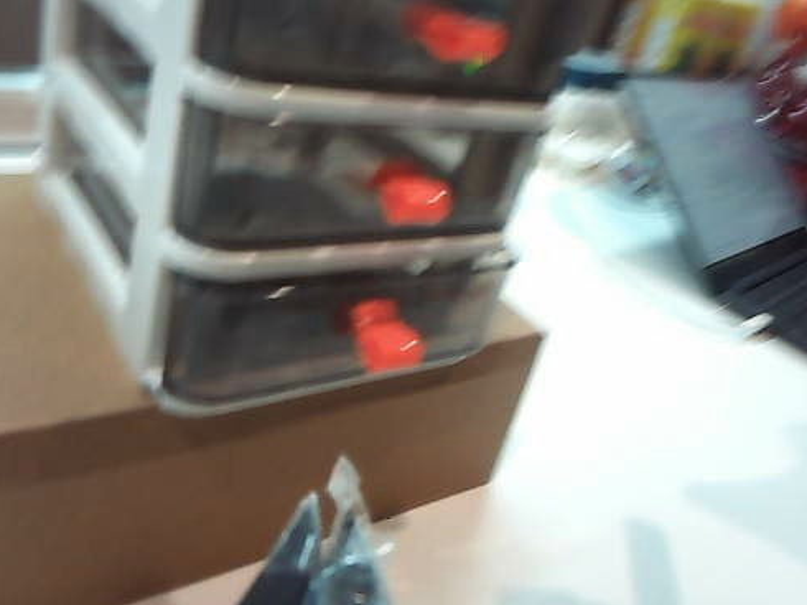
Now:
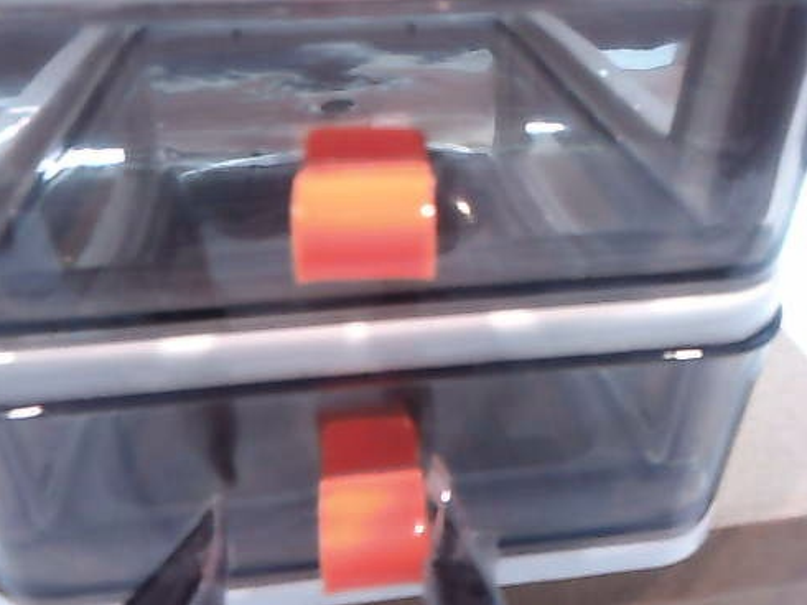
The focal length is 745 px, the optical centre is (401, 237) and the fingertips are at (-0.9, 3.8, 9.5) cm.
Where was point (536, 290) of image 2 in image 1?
[443, 234]
